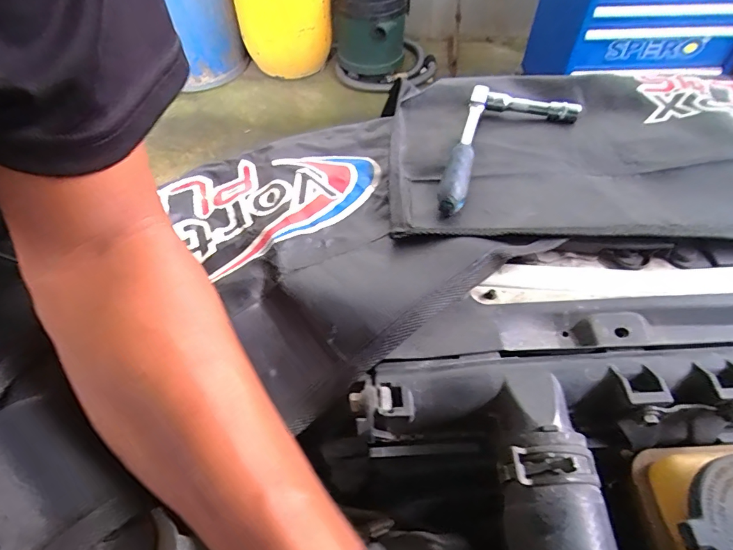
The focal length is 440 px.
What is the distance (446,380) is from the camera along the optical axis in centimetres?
27.4

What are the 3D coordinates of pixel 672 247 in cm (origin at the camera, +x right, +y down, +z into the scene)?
(23.9, -2.1, 34.4)

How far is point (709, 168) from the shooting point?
1.295 ft

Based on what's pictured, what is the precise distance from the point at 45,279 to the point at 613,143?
1.533 feet

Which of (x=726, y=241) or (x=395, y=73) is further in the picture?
(x=395, y=73)

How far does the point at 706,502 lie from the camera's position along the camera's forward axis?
0.693 ft

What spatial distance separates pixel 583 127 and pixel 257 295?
0.358 meters

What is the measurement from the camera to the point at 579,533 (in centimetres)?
21.1

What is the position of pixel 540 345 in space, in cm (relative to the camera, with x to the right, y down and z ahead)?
(11.6, 4.7, 29.6)

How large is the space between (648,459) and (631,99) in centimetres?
35.8

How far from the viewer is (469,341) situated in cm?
29.2

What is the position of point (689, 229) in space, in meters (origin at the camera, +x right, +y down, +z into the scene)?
(0.252, -0.035, 0.345)

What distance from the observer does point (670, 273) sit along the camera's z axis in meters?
0.342

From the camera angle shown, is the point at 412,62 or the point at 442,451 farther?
the point at 412,62

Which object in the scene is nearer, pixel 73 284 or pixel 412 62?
pixel 73 284

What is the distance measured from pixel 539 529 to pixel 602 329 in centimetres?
14.5

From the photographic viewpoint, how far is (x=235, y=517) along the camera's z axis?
0.605 ft

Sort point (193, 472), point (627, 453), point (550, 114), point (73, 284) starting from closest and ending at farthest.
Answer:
1. point (193, 472)
2. point (73, 284)
3. point (627, 453)
4. point (550, 114)

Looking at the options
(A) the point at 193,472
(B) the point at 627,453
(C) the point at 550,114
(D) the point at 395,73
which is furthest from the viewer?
(D) the point at 395,73

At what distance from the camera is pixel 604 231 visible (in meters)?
0.335

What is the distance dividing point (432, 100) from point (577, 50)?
4.291ft

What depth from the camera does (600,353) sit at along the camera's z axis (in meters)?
0.287

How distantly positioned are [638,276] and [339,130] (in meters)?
0.306
